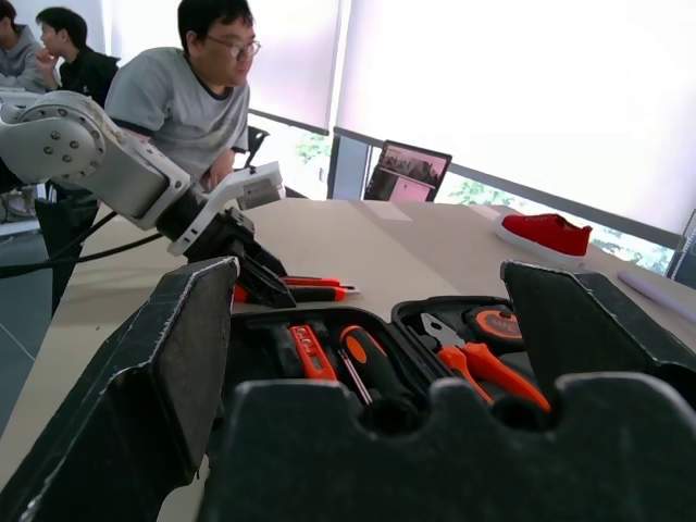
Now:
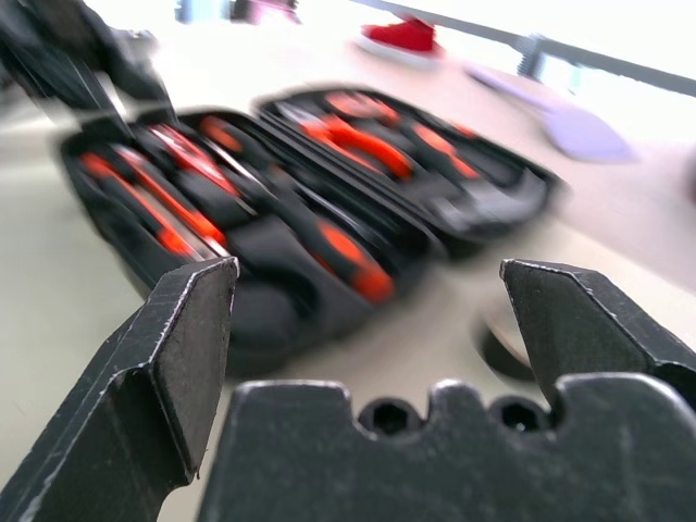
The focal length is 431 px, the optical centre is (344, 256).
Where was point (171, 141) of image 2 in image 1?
[300, 340]
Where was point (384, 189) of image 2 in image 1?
hidden
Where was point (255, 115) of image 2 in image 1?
[388, 322]
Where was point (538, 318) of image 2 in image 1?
on the gripper
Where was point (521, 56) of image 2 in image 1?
[674, 257]
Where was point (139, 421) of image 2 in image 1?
on the gripper
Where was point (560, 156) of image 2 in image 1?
out of view
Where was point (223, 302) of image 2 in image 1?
on the gripper
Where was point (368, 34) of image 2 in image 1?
[504, 223]
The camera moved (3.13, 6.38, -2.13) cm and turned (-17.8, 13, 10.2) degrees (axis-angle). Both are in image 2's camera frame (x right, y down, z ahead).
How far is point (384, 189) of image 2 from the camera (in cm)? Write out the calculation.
In image 1: hidden, so can't triangulate
Depth by eye ≈ 27.7 cm
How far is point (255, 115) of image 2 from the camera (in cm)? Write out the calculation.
In image 1: (388, 322)
Lens distortion: small
Without the rotation = (388, 322) rotated by (17.8, -13, -10.2) degrees = (288, 187)
Disparity in y = 187 - 115 = 72 px
Pixels from centre = 187 - 256 = -69 px
Depth = (focal length * move down - pixels from centre * move ahead) / disparity = (431 * 6.38 - (-69) * (-2.13)) / 72 = (2749.78 - 146.97) / 72 = 2602.81 / 72 = 36.2 cm
